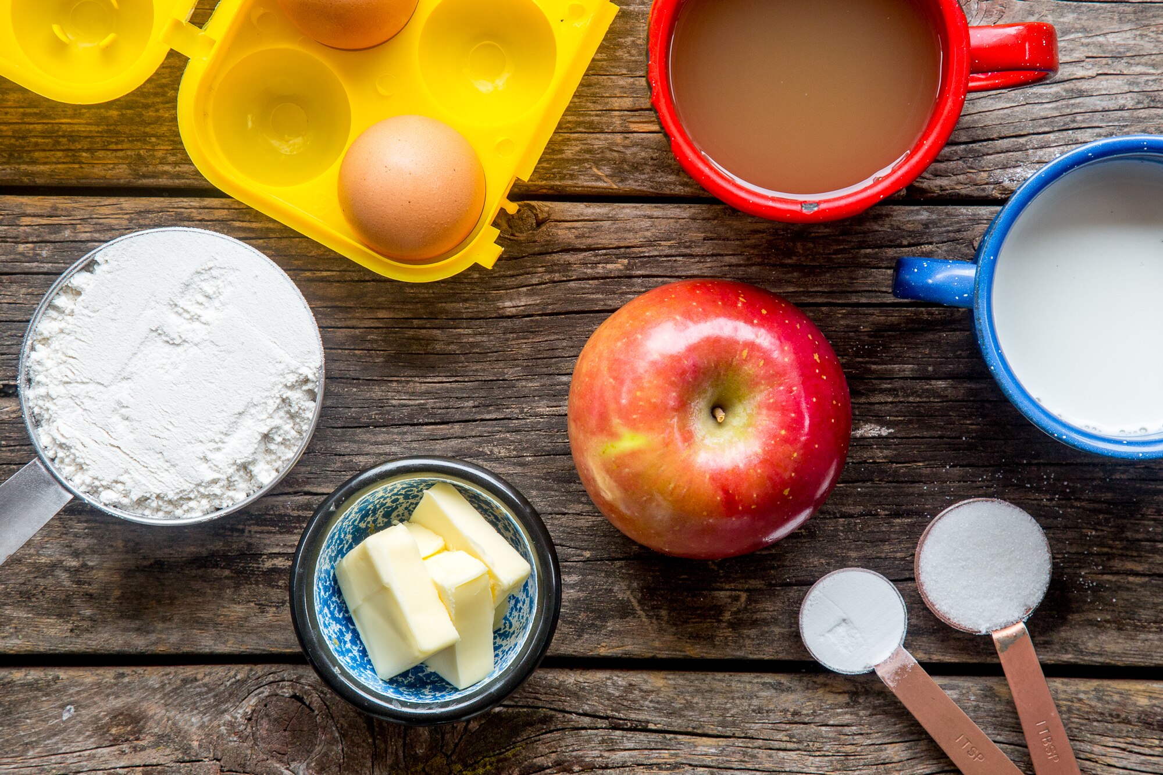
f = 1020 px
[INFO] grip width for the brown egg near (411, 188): 4.4 cm.
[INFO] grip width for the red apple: 8.1 cm.
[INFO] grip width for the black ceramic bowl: 8.3 cm.
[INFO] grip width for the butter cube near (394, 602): 2.7 cm.
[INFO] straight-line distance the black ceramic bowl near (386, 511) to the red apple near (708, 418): 11.1 cm.
